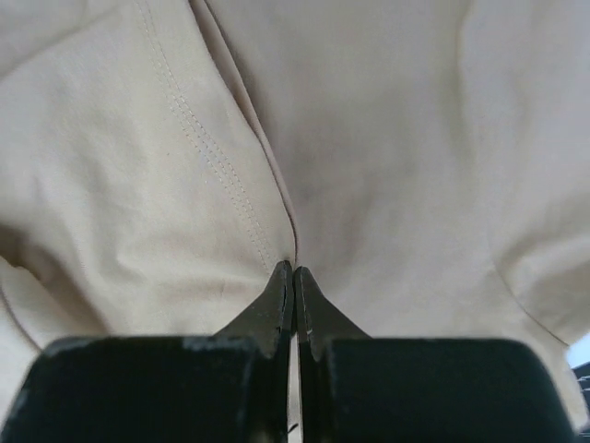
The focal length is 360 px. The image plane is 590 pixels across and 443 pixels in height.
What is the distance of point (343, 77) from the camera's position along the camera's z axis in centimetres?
15.4

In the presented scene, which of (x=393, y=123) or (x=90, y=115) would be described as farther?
(x=393, y=123)

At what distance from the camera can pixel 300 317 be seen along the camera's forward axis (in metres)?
0.09

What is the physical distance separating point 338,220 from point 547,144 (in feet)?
0.36

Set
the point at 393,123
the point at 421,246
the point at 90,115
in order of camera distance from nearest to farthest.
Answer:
the point at 90,115 < the point at 393,123 < the point at 421,246

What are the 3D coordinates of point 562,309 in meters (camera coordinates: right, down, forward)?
(0.153, 0.049, 0.206)

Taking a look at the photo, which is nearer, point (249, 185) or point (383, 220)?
point (249, 185)

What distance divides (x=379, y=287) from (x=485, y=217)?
0.07m

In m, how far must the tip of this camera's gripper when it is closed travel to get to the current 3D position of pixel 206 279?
0.04

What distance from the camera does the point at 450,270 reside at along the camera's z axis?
0.20 meters

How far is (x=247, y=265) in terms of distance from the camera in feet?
0.53

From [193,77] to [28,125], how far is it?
6.8cm

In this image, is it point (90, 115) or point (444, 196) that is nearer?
point (90, 115)

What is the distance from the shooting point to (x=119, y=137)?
0.15 metres

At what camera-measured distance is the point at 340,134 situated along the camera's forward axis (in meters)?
0.16

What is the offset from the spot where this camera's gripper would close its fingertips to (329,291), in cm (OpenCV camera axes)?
(1.8, 1.5, 3.9)

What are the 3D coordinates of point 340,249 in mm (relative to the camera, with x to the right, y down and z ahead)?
(21, 12, 182)

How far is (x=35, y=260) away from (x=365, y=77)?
16.5cm

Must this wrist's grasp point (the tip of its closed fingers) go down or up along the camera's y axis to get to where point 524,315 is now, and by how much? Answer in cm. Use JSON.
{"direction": "down", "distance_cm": 3.3}

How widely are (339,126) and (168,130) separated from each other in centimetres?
7.3

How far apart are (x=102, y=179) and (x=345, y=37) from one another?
0.12 metres

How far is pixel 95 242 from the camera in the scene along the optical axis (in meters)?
0.16

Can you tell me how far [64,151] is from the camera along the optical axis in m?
0.14

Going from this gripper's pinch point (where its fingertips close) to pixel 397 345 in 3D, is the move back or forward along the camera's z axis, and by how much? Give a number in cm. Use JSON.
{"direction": "back", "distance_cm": 11.5}

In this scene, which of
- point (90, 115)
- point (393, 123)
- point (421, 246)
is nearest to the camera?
point (90, 115)

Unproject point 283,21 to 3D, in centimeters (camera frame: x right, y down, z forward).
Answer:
(-0.6, -8.1, 14.3)

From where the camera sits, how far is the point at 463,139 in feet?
0.56
